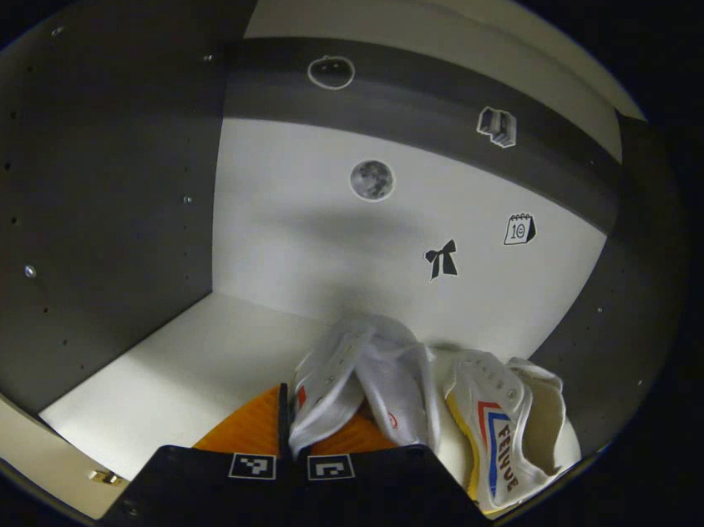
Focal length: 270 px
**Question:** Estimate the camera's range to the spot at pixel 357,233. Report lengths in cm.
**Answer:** 26.4

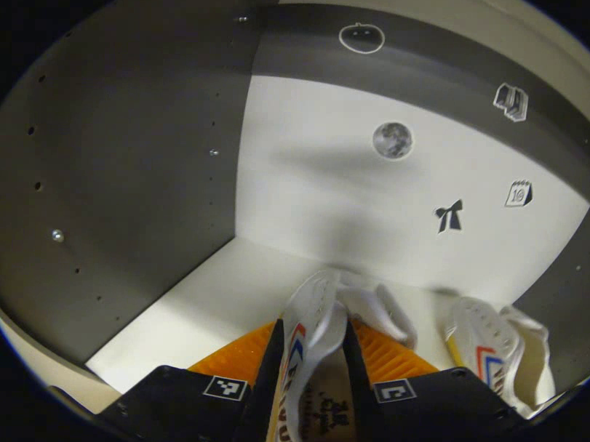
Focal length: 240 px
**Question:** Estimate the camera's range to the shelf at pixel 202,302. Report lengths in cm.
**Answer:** 18.8

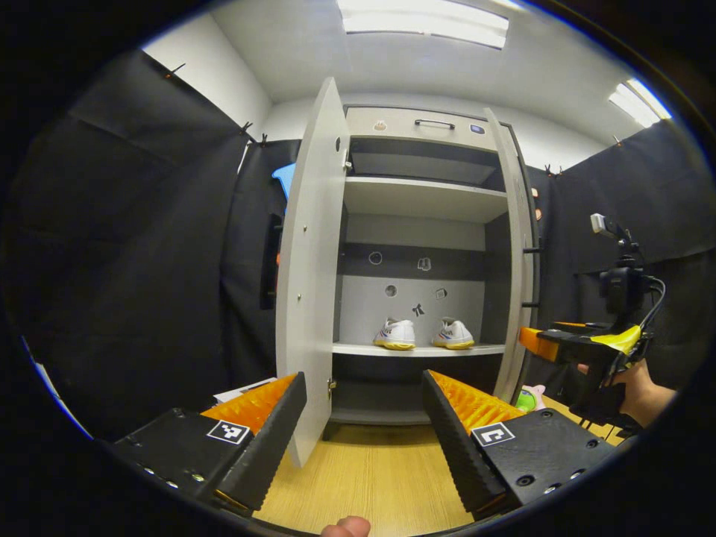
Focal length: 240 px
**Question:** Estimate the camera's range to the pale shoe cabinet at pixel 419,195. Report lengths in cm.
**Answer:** 59.9

